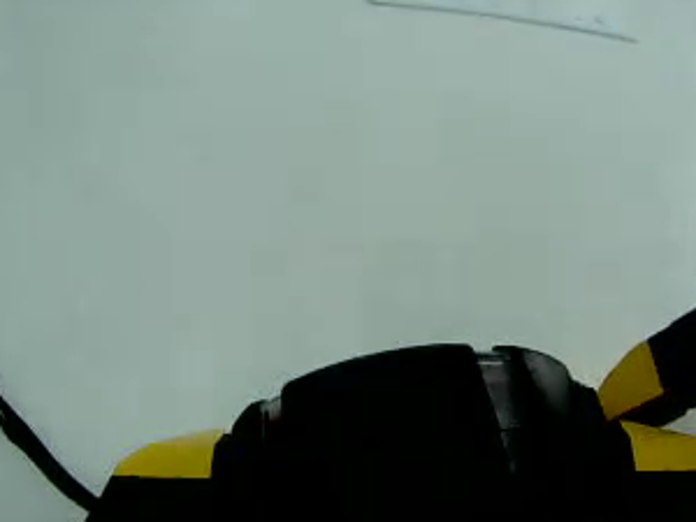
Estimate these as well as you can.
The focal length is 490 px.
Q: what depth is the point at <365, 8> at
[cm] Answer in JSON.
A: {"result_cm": 38.8}
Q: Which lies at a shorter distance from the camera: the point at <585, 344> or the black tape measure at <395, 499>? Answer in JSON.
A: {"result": "black tape measure at <395, 499>"}
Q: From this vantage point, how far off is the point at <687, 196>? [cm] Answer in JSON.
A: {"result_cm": 25.7}
